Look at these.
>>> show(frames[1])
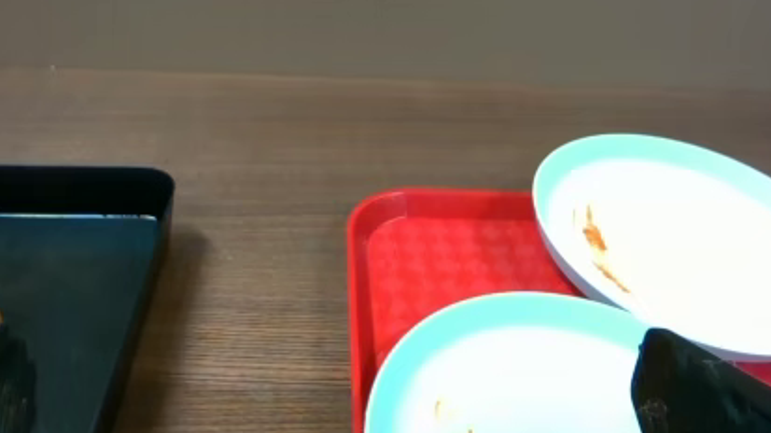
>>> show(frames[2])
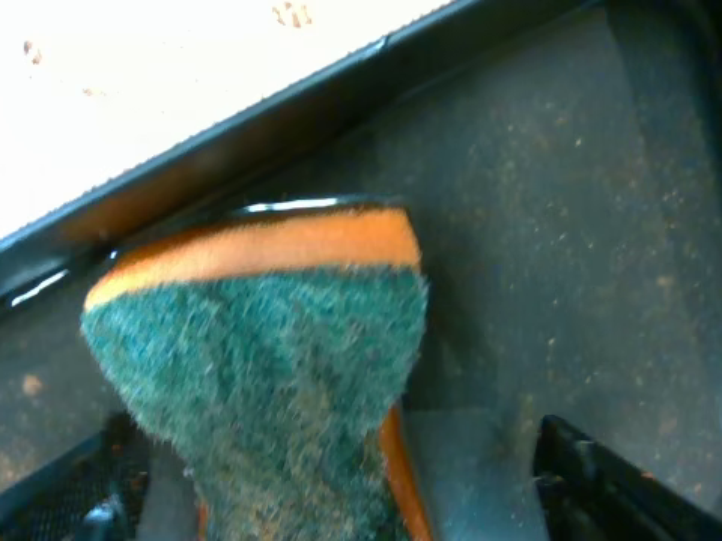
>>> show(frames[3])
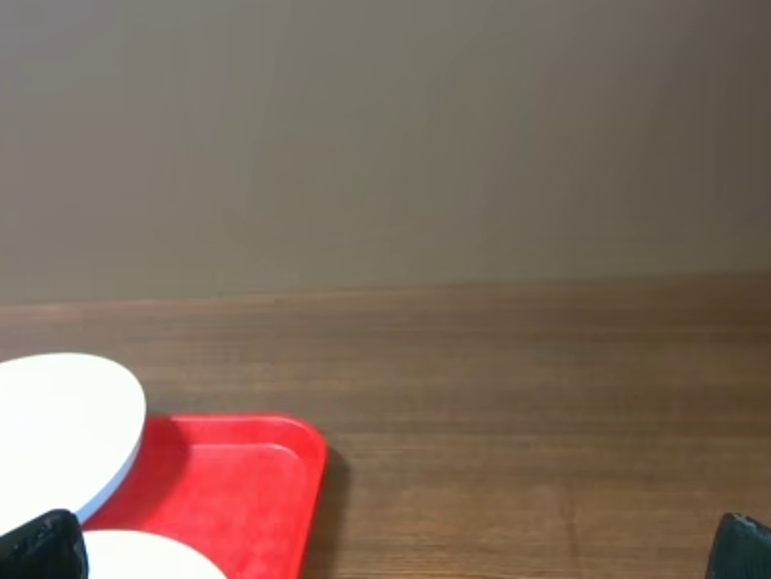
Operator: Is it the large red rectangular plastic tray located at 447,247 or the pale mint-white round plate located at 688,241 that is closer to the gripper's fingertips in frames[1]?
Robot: large red rectangular plastic tray
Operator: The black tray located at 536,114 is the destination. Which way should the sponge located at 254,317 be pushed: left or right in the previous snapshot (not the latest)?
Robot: right
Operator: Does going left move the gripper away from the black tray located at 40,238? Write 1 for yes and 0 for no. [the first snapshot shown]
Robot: 0
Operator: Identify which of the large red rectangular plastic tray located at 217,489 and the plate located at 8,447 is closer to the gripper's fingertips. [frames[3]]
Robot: large red rectangular plastic tray
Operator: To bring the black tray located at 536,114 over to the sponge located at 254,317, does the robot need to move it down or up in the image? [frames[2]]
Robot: down
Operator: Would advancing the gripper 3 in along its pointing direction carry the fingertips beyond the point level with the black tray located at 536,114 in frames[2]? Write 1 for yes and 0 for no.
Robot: 1
